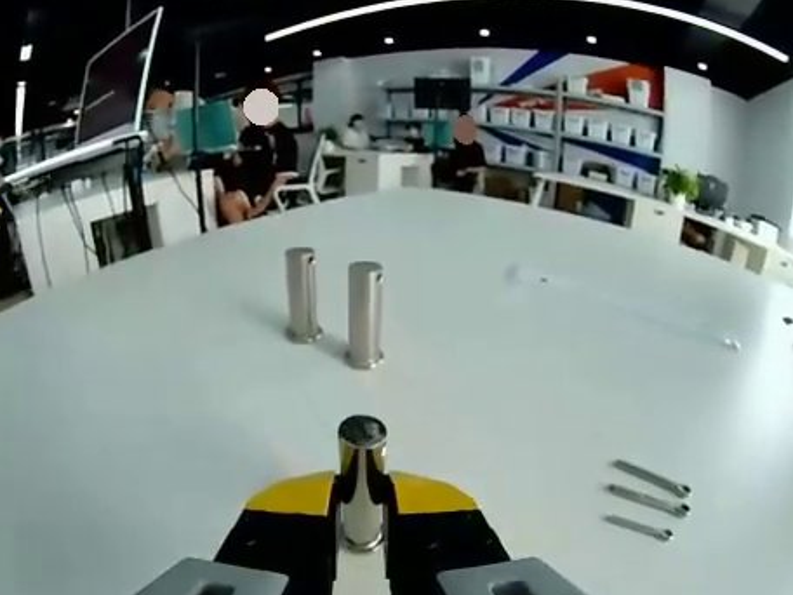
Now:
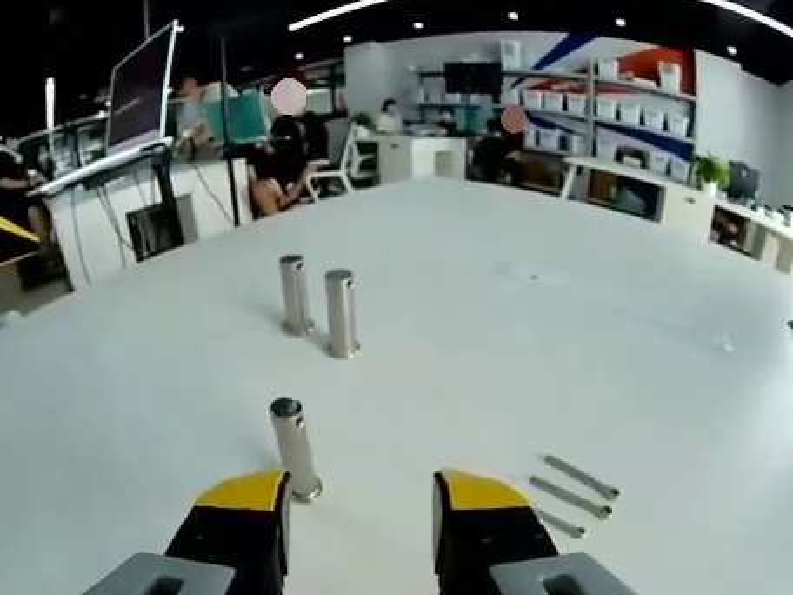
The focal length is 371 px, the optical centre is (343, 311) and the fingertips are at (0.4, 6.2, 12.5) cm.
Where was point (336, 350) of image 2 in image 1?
[356, 359]
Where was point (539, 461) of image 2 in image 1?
[610, 468]
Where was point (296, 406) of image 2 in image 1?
[377, 427]
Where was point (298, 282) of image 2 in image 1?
[307, 279]
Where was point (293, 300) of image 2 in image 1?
[300, 300]
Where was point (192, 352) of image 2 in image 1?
[178, 360]
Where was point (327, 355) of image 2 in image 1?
[345, 365]
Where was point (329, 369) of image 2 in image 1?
[348, 380]
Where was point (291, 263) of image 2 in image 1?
[301, 256]
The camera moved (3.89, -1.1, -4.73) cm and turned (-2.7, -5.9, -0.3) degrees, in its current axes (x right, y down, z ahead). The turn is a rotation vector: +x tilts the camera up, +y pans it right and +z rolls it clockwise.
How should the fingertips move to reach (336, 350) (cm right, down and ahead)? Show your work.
In image 1: (356, 359)
Lens distortion: small
With the camera's turn undone = (356, 359) rotated by (2.7, 5.9, 0.3) degrees = (394, 342)
Disparity in x = 394 − 336 = 58 px
Pixels from centre = 394 − 343 = 51 px
Depth = (focal length × move right − pixels from centre × move ahead) ÷ disparity = (371 × 3.89 − 51 × (-4.73)) ÷ 58 = (1443.19 − (-241.23)) ÷ 58 = 1684.42 ÷ 58 = 29.0 cm
Right of the camera = (x − centre x) × depth ÷ focal length = (336 − 343) × 29.0 ÷ 371 = -0.5 cm
Down from the camera = (y − centre y) × depth ÷ focal length = (350 − 311) × 29.0 ÷ 371 = 3.0 cm
Offset = (right, down, depth) − fingertips = (-0.5, 3.0, 29.0) − (0.4, 6.2, 12.5) = (-0.9, -3.2, 16.5) cm
Between the fingers? no
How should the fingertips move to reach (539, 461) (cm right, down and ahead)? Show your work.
In image 1: (610, 468)
Lens distortion: too large to triangulate
Estimated depth ≈ 17.8 cm
Right of the camera ≈ 11.3 cm
Down from the camera ≈ 8.6 cm
Offset = (right, down, depth) − fingertips = (11.3, 8.6, 17.8) − (0.4, 6.2, 12.5) = (10.9, 2.4, 5.3) cm
Between the fingers? no
